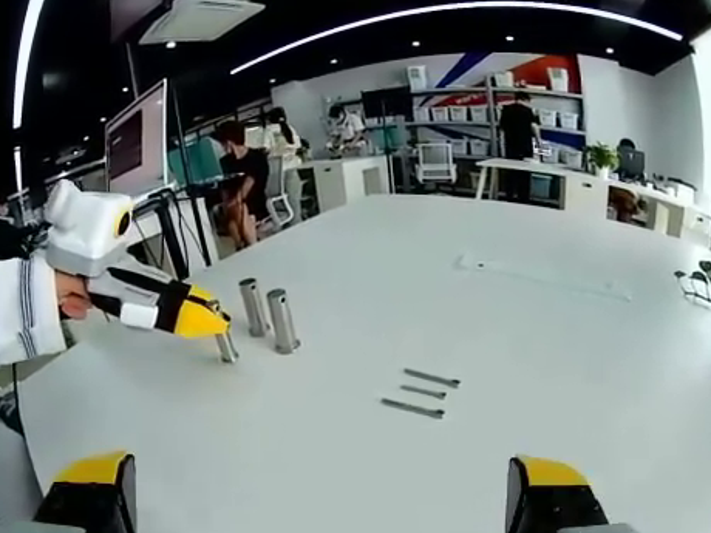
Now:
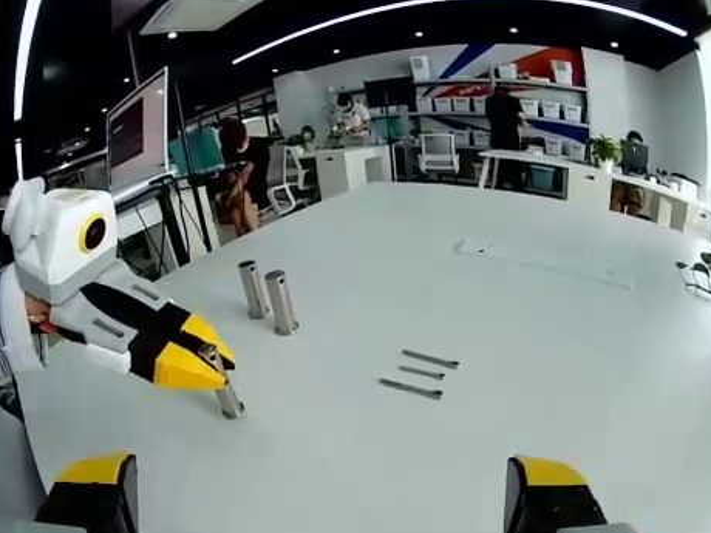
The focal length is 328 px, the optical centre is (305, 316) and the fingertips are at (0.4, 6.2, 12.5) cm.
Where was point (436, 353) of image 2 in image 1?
[438, 371]
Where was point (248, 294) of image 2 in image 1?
[248, 311]
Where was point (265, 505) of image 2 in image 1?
[266, 519]
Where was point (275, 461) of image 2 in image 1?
[277, 477]
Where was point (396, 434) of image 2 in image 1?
[398, 454]
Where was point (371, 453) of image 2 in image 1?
[373, 472]
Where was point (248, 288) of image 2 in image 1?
[248, 305]
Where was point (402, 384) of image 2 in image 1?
[404, 404]
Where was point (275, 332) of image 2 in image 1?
[276, 351]
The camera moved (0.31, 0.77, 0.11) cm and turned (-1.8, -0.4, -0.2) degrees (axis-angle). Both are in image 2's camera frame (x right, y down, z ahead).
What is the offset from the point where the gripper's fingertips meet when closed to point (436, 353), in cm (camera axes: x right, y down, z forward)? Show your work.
In image 1: (438, 371)
Lens distortion: small
With the camera's turn undone = (438, 371) rotated by (1.8, 0.4, 0.2) degrees = (440, 361)
Disparity in y = 361 − 353 = 8 px, too small to triangulate
Depth ≈ 27.5 cm
Right of the camera ≈ 11.7 cm
Down from the camera ≈ 3.3 cm
From the fingertips = (right, down, depth) − fingertips = (11.7, 3.3, 27.5) − (0.4, 6.2, 12.5) = (11.3, -2.9, 15.0) cm
Would closing now pinch that exact spot? no
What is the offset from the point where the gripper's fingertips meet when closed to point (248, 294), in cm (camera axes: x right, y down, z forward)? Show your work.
In image 1: (248, 311)
Lens distortion: small
With the camera's turn undone = (248, 311) rotated by (1.8, 0.4, 0.2) degrees = (250, 301)
Disparity in y = 301 − 294 = 7 px, too small to triangulate
Depth ≈ 36.6 cm
Right of the camera = (x − centre x) × depth ÷ focal length = (248 − 305) × 36.6 ÷ 328 = -6.4 cm
Down from the camera = (y − centre y) × depth ÷ focal length = (294 − 316) × 36.6 ÷ 328 = -2.5 cm
From the fingertips = (right, down, depth) − fingertips = (-6.4, -2.5, 36.6) − (0.4, 6.2, 12.5) = (-6.8, -8.7, 24.1) cm
Would closing now pinch that exact spot? no
